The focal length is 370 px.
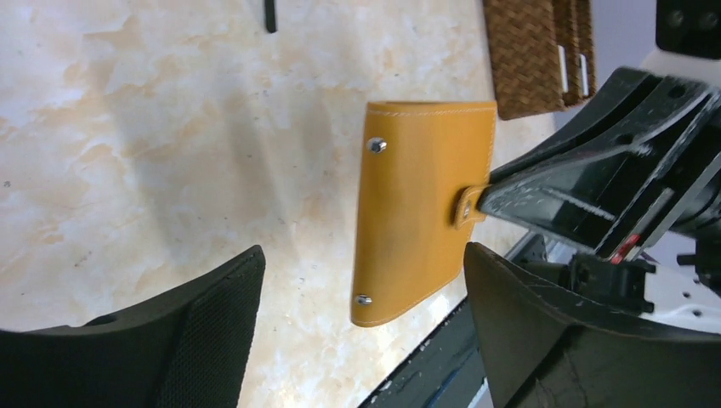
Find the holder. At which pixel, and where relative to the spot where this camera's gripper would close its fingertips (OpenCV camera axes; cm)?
[421, 212], offset (2.5, -1.5, 1.9)

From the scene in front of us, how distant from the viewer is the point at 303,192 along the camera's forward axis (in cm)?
27.2

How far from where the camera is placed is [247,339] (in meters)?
0.125

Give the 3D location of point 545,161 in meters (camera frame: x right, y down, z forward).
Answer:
(0.096, -0.023, 0.197)

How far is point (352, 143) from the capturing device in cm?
30.7

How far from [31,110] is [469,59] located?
16.35 inches

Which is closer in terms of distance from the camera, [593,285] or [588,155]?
[588,155]

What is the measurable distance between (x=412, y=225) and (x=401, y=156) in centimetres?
3.5

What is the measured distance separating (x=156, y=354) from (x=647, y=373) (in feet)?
0.278

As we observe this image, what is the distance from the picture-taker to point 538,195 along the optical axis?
0.659 feet

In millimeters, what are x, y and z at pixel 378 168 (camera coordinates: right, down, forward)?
(5, -14, 148)

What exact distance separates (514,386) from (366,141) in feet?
0.320

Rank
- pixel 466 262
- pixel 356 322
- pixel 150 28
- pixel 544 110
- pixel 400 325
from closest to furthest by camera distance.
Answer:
pixel 466 262
pixel 356 322
pixel 150 28
pixel 400 325
pixel 544 110

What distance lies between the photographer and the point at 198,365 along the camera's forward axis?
89 millimetres

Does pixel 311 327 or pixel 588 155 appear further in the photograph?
pixel 311 327

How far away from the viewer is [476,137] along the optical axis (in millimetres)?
180

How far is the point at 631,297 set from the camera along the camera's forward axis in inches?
16.03

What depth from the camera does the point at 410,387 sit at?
36.1cm
